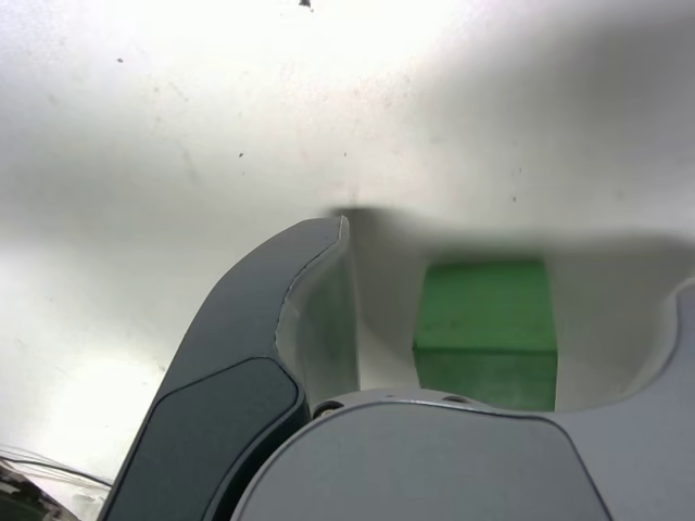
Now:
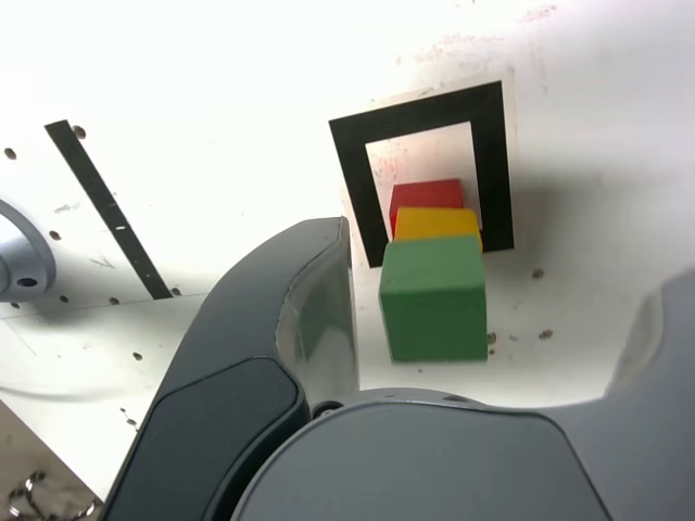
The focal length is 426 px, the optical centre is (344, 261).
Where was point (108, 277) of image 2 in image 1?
out of view
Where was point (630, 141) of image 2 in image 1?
out of view
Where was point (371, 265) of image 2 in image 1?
out of view
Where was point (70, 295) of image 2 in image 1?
out of view
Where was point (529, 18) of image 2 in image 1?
out of view
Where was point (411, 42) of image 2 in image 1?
out of view
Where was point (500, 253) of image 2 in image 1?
out of view
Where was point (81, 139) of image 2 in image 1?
out of view
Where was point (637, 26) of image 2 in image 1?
out of view
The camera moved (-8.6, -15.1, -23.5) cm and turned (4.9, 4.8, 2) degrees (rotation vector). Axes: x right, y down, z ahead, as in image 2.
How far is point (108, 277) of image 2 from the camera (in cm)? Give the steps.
Match in image 1: out of view, so can't triangulate
Depth ≈ 35.0 cm
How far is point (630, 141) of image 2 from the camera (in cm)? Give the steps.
Match in image 1: out of view, so can't triangulate
Depth ≈ 22.9 cm
